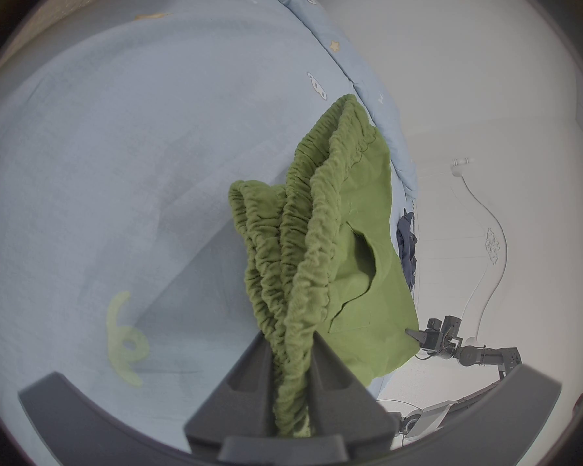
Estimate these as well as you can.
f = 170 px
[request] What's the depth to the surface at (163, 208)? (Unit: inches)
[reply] Approx. 3.0 inches
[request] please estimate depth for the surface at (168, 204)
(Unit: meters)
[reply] Approx. 0.078 meters
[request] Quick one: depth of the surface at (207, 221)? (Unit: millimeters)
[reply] Approx. 93 millimeters
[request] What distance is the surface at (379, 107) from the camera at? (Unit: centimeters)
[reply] Approx. 46.8 centimeters
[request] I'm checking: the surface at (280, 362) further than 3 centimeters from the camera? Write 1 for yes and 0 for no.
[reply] 1
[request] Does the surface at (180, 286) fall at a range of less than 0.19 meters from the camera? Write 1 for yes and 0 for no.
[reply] 1
